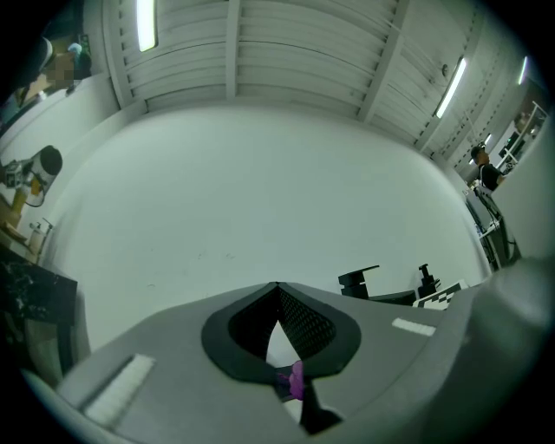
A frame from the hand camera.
### Compute the depth of the spot at <266, 159> in camera coordinates.
51.4 cm

### Length of the straight line joining the faucet seen at <361, 279> and the spot at <386, 217>?
36.4 cm

### Is the spot at <225, 239> more remote from the camera than the faucet seen at <361, 279>? Answer yes or no.
yes

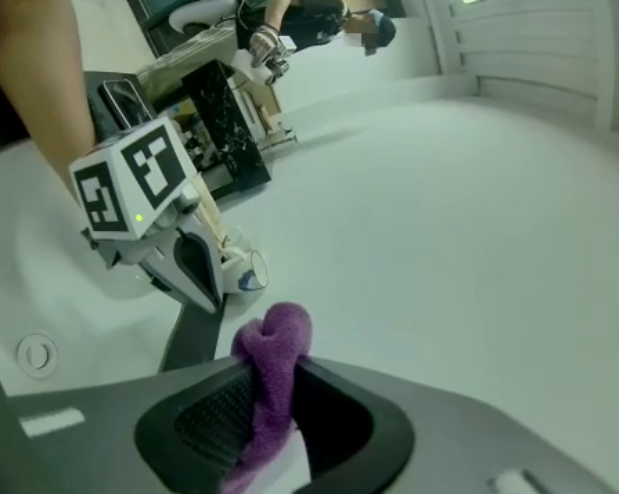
### Compute the depth of the spot at <431, 295> in camera coordinates.
30.5 cm

### Length of the straight line joining the cloth seen at <270, 360> and the spot at <291, 74>?
199.6 cm

### Is the cloth seen at <270, 360> more remote from the camera than the spot at <362, 307>? Answer yes or no.
no

